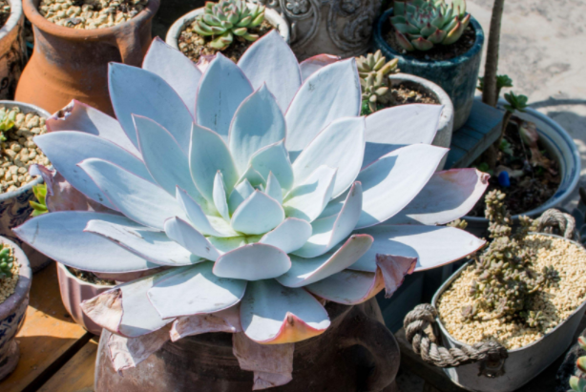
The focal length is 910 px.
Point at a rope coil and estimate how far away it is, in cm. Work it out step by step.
Pixel: (440, 353)
Endpoints: (403, 324), (504, 359)
Apparent span = √((504 − 403)² + (359 − 324)²) = 107 px
True span ≈ 7.5 cm
Depth = focal length × true span ÷ apparent span = 910 × 7.5 ÷ 107 = 63.8 cm
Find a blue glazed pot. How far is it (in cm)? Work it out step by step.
Pixel: (443, 70)
Endpoints: (374, 29), (475, 89)
Apparent span = √((475 − 374)² + (89 − 29)²) = 117 px
True span ≈ 11.0 cm
Depth = focal length × true span ÷ apparent span = 910 × 11.0 ÷ 117 = 85.6 cm
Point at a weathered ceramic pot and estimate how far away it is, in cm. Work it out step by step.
Pixel: (199, 11)
Endpoints: (169, 29), (286, 22)
Apparent span = √((286 − 169)² + (29 − 22)²) = 117 px
True span ≈ 10.9 cm
Depth = focal length × true span ÷ apparent span = 910 × 10.9 ÷ 117 = 84.8 cm
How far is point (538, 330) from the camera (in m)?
0.661
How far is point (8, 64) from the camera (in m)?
0.812
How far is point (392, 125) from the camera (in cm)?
50.3
